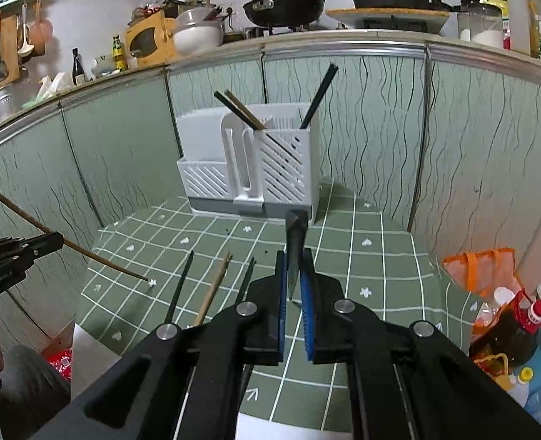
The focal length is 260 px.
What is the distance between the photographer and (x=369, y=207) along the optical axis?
1.449 feet

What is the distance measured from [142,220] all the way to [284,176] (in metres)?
0.31

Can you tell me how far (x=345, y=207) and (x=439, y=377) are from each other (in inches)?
16.56

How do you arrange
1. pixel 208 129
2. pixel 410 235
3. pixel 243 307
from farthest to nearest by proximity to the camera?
pixel 208 129 > pixel 410 235 > pixel 243 307

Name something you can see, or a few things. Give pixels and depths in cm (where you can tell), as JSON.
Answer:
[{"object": "counter", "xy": [376, 264], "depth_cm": 33.0}, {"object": "holder", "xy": [218, 177], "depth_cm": 42.1}, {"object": "dark chopstick", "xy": [295, 247]}]

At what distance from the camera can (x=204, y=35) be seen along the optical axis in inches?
27.21

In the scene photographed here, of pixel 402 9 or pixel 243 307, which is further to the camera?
pixel 402 9

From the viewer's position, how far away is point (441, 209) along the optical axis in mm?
587

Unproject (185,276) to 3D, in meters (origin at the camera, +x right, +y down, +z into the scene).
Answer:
(-0.123, 0.082, 0.351)

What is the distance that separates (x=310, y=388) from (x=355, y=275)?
16.3cm

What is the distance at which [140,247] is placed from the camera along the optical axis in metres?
0.41

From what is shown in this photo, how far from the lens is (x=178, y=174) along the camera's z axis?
1.05 metres

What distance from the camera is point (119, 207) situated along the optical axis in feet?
2.72

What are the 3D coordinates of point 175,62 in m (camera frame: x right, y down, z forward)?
(-0.367, -0.571, 0.774)

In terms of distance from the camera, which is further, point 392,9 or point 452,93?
point 392,9

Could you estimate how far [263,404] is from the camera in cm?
20.2

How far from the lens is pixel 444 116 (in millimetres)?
459

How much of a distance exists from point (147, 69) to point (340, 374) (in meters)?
1.03
